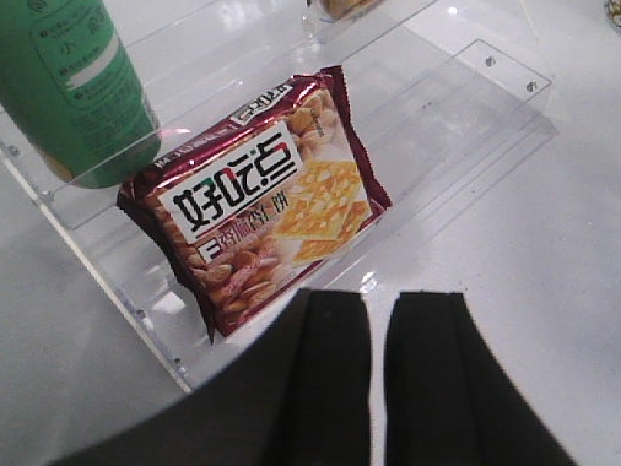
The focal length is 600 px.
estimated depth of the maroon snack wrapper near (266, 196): 0.35m.
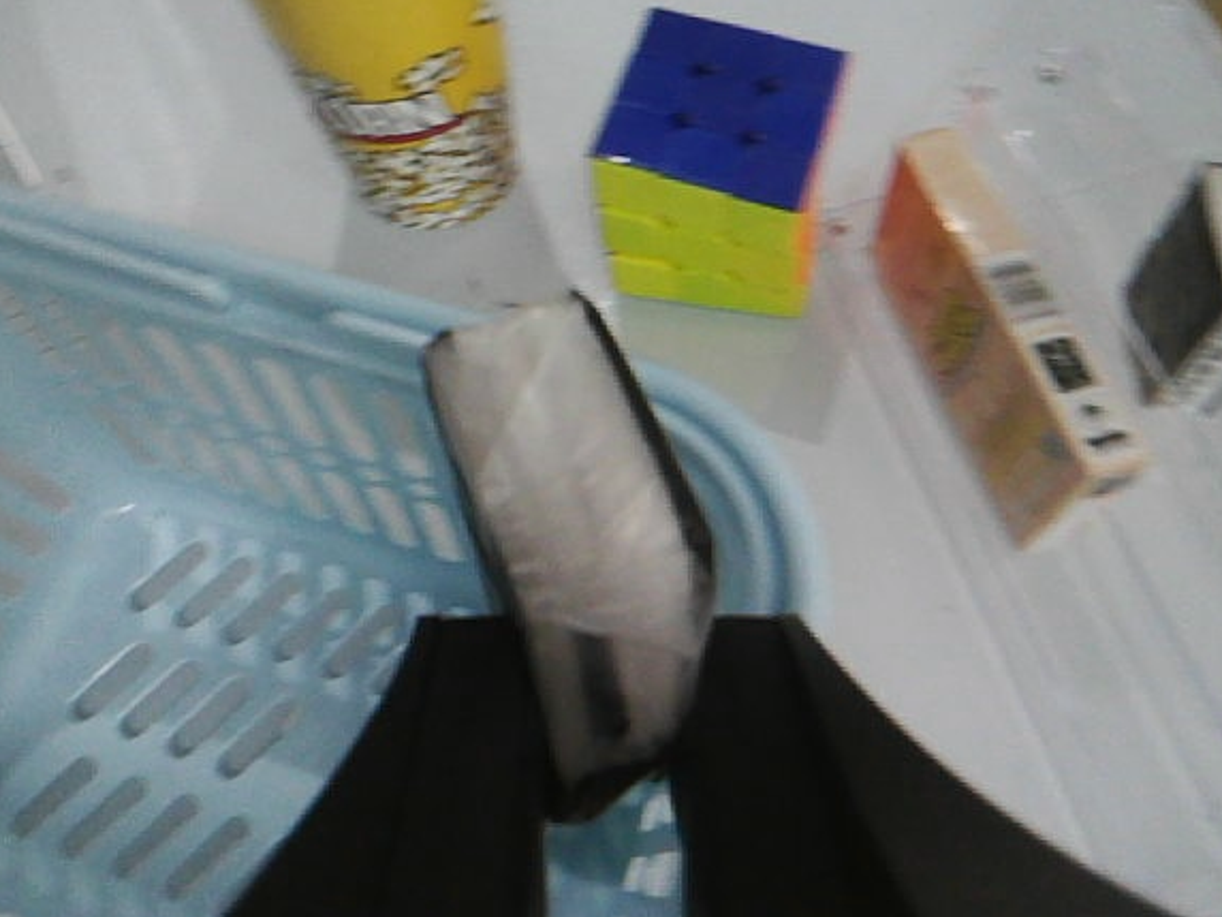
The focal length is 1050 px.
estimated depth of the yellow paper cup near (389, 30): 0.39m.
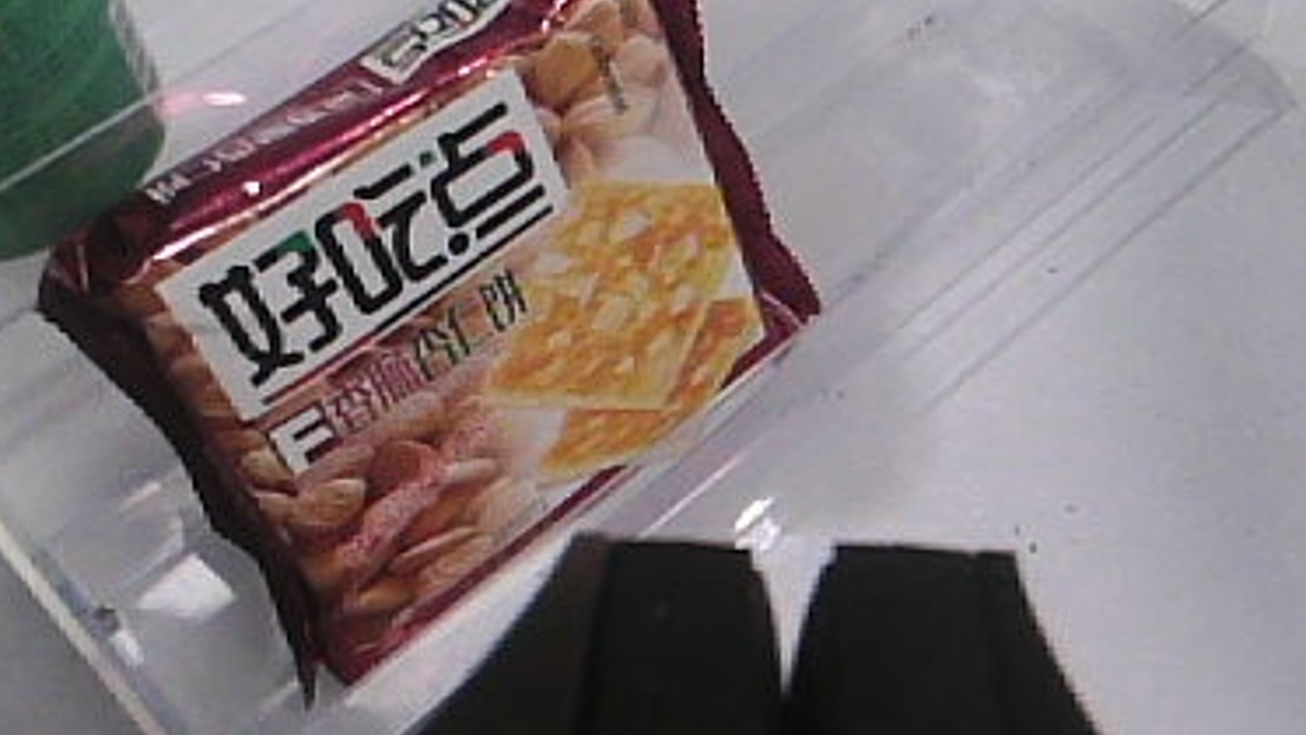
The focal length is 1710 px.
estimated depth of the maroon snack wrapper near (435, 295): 0.35m.
